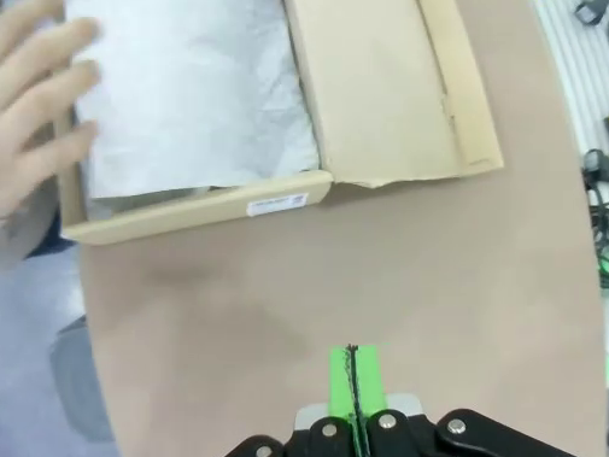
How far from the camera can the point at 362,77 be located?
360 mm

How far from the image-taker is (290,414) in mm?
418

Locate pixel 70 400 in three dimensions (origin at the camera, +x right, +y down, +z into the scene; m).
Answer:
(-0.595, 0.429, 0.938)

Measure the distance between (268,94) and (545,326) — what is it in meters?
0.41

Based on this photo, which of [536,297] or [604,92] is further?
[604,92]

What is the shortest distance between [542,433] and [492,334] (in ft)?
0.53

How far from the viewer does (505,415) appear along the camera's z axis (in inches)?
17.61

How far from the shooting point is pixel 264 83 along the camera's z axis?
347mm

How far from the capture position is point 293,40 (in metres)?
0.35

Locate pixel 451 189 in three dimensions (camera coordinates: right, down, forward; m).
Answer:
(0.162, -0.043, 0.463)

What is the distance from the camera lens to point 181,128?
1.025 ft

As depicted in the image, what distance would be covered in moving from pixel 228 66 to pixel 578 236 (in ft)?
1.50

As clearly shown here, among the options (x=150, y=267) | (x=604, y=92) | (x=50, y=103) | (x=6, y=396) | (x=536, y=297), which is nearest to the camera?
(x=50, y=103)

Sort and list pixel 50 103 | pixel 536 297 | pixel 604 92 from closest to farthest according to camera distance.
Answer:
pixel 50 103
pixel 536 297
pixel 604 92

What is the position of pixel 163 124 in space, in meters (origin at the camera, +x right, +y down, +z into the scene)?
(-0.105, -0.077, 0.307)

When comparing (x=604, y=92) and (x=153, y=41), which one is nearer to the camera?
(x=153, y=41)

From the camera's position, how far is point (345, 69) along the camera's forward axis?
1.145 ft

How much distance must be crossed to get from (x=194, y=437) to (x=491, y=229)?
0.39 meters

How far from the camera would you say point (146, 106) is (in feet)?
1.00

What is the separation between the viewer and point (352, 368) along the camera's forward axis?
0.420 ft

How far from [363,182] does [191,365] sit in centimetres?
24.9

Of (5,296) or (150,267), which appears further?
(5,296)

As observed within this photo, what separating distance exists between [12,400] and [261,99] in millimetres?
1439
